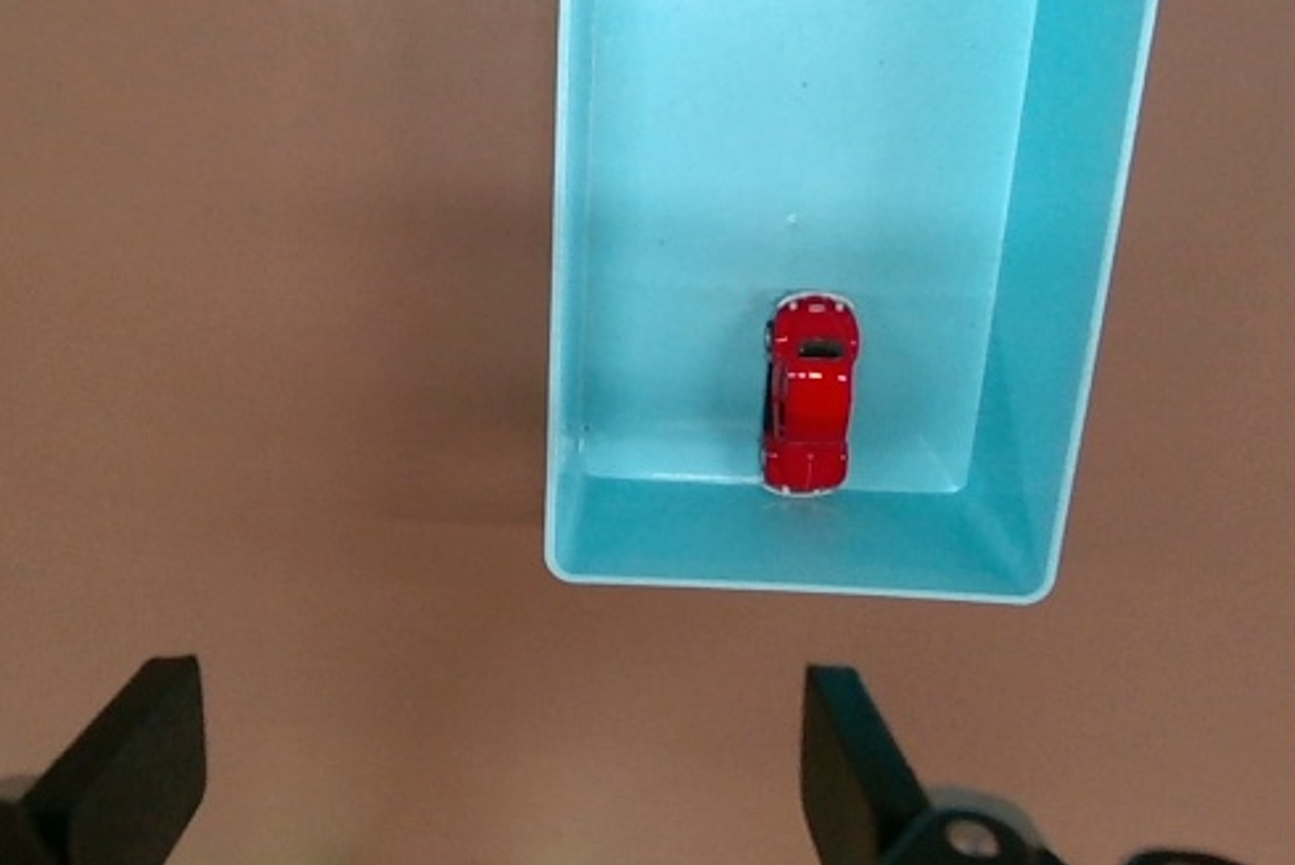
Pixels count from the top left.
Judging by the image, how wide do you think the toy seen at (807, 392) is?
42 mm.
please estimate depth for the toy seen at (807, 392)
518 mm.
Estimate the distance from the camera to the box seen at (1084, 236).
448 mm.
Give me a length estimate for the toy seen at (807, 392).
107 mm.
